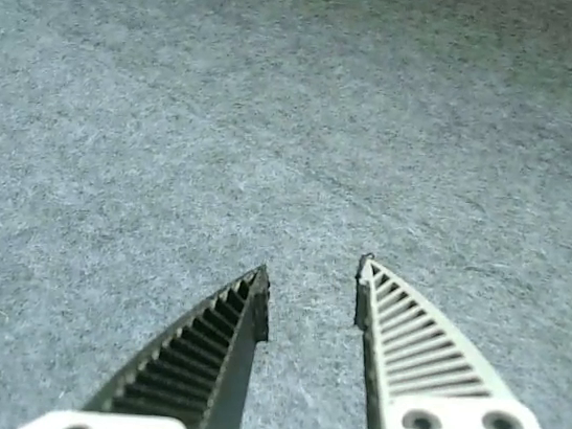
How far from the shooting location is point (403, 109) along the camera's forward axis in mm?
285

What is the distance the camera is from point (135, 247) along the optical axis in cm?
22.8

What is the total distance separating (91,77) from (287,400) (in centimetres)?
23.2

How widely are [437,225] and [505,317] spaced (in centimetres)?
5.3

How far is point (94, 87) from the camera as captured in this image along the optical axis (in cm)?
29.6

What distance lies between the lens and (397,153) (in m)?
0.264

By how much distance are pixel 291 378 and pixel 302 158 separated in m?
0.120

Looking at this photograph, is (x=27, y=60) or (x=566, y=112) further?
(x=27, y=60)

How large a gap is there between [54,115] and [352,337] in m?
0.215

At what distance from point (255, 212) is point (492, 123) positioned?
0.500 feet

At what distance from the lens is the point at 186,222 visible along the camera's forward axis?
0.236m

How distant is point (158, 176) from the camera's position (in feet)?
0.832

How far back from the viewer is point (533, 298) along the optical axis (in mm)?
213

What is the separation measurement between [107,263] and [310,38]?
0.674 ft

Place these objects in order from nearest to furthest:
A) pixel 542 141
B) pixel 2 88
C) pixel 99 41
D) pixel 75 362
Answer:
pixel 75 362, pixel 542 141, pixel 2 88, pixel 99 41

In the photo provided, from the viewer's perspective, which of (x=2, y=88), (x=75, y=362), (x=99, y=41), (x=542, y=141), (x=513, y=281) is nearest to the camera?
(x=75, y=362)

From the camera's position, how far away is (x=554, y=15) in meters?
0.345

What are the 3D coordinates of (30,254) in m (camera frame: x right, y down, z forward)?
(-0.120, 0.019, 0.226)

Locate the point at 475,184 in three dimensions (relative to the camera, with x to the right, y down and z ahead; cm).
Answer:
(10.1, -1.6, 25.1)

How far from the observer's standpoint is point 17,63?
1.024 ft

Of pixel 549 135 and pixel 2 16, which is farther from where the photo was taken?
pixel 2 16

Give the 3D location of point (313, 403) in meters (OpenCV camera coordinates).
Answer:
(0.011, 0.074, 0.186)

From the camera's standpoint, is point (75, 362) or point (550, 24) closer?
point (75, 362)
